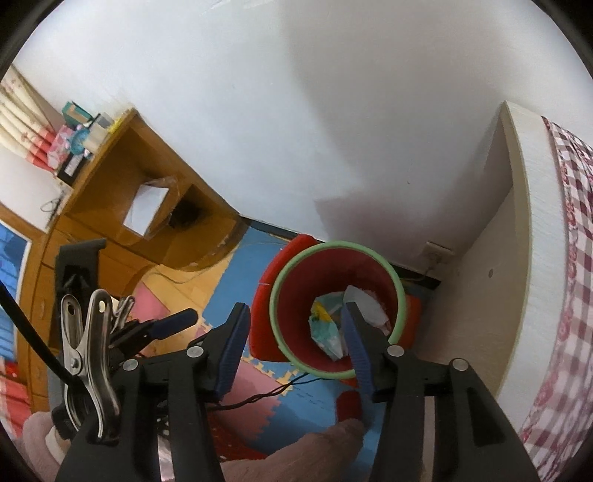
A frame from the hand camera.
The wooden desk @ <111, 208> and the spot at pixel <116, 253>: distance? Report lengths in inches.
12.3 inches
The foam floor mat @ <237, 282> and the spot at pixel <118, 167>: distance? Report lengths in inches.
30.9 inches
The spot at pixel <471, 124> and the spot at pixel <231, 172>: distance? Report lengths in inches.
24.2 inches
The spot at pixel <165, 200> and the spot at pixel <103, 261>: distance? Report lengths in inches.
27.5 inches
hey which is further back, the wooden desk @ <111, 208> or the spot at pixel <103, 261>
the spot at pixel <103, 261>
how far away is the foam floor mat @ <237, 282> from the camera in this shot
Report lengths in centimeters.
104.5 centimeters
